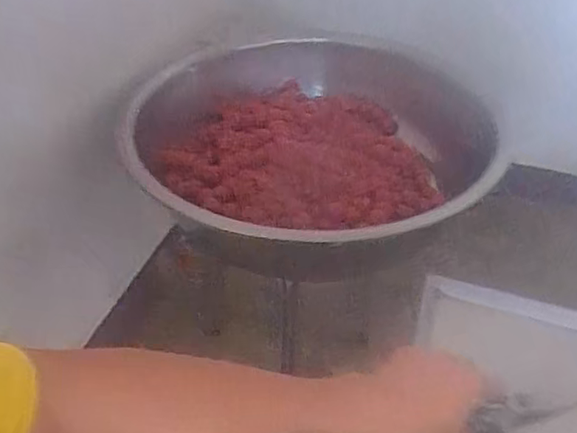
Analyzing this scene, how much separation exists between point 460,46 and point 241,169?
67.5cm

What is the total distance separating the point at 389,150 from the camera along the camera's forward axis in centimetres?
115.3

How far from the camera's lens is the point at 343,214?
103.6 centimetres

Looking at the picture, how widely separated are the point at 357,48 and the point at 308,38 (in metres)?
0.11

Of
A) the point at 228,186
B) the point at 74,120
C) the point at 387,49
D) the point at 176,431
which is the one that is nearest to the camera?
the point at 176,431

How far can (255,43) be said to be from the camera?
1.27 metres

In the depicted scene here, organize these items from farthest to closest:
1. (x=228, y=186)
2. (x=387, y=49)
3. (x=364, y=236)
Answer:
(x=387, y=49) > (x=228, y=186) > (x=364, y=236)

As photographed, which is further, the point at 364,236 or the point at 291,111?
the point at 291,111

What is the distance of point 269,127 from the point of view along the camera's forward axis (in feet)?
3.88

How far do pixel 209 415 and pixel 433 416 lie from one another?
0.17m

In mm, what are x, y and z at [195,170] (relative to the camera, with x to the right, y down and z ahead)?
(-179, -90, 1112)

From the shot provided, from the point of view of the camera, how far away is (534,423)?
0.51 m

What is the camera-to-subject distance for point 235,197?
3.522ft

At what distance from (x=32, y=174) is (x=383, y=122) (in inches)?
28.33

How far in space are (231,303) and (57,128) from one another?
0.64m

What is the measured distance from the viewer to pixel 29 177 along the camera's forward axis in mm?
1097

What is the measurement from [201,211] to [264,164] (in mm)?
275

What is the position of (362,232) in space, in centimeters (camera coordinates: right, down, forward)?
(11.2, 2.4, 84.7)

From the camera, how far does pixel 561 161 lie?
1.76m

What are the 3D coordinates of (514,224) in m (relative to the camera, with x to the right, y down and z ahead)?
(0.745, 0.027, 1.832)

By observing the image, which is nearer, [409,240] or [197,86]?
[197,86]

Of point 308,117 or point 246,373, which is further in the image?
point 308,117

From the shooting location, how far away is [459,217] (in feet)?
6.16
